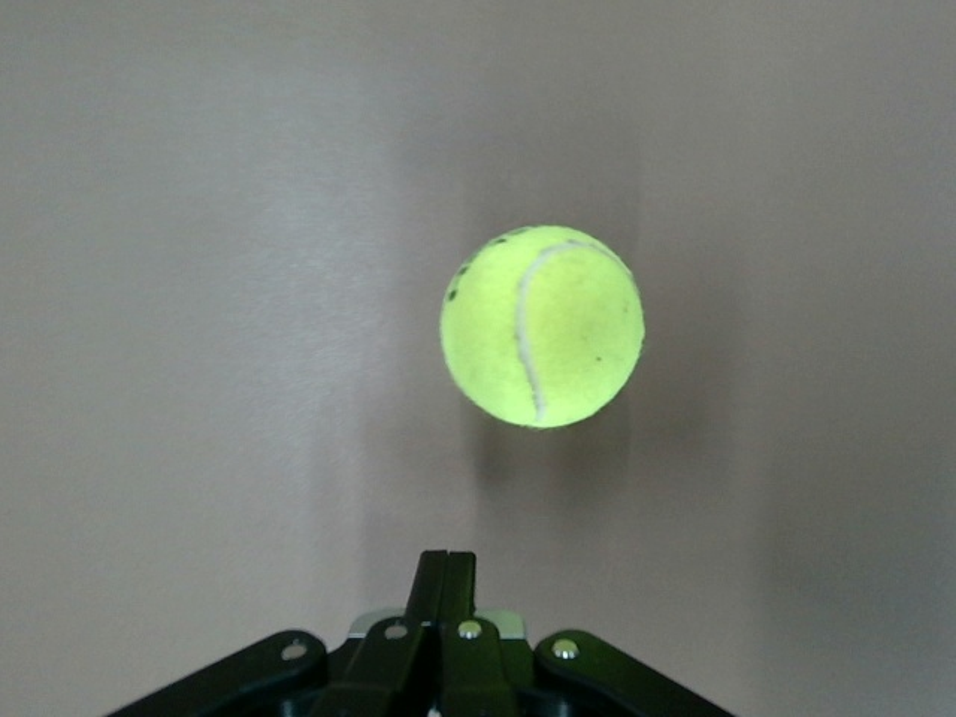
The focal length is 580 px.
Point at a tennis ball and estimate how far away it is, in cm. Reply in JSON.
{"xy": [542, 317], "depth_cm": 17.0}
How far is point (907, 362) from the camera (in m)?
0.228
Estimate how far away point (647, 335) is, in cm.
22.1
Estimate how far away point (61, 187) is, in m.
0.204
